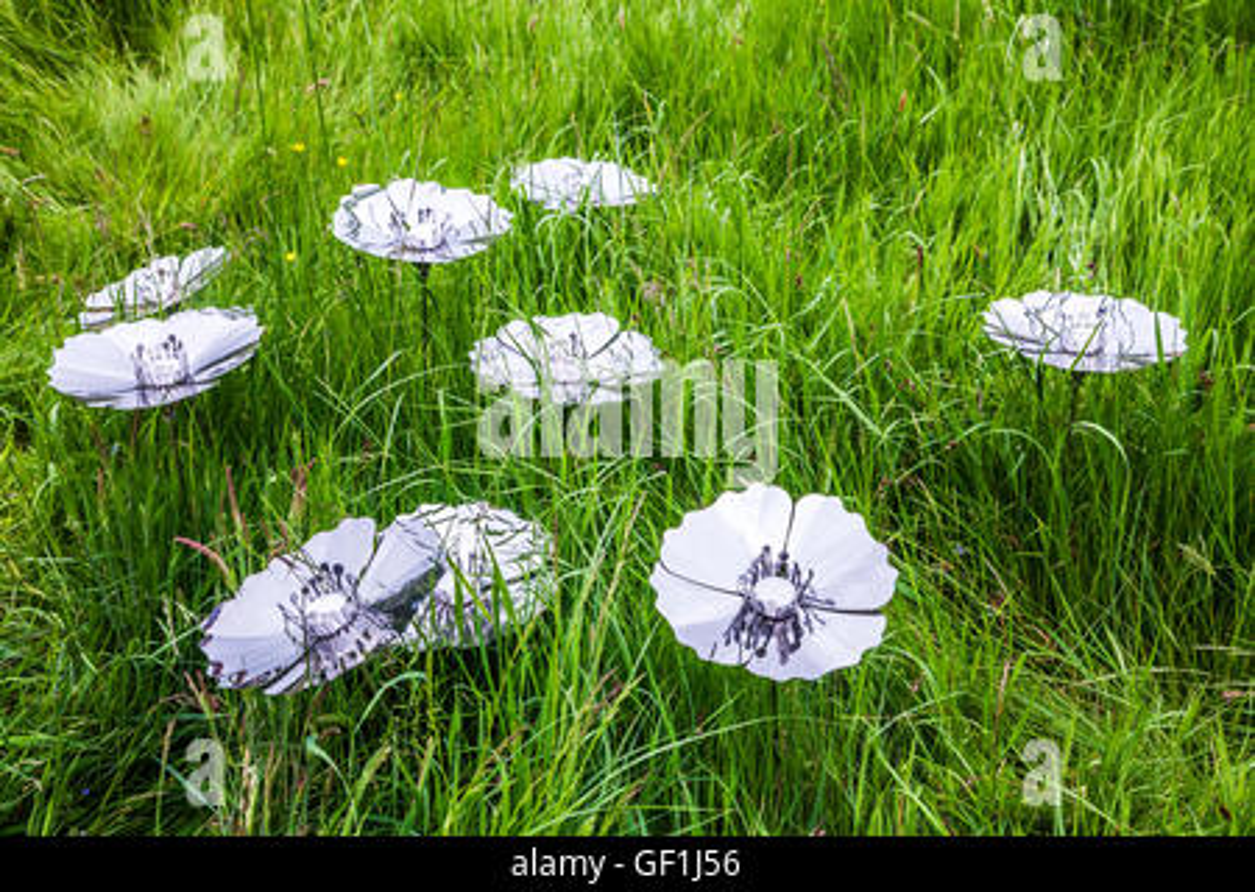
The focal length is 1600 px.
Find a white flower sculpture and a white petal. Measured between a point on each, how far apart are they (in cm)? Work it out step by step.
White flower sculpture: pixel (773, 583), depth ≈ 198.0 cm
White petal: pixel (840, 556), depth ≈ 201.5 cm
Offset in the image plane ≈ 9.3 cm
Depth offset = 201.5 - 198.0 = 3.5 cm
Distance = √(offset in the image plane² + depth offset²) = √(9.3² + 3.5²) = 9.9 cm
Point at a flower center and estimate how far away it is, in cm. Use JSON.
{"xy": [773, 606], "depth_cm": 194.8}
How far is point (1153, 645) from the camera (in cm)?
230.1
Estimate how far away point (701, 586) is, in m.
1.986
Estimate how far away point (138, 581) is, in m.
2.286
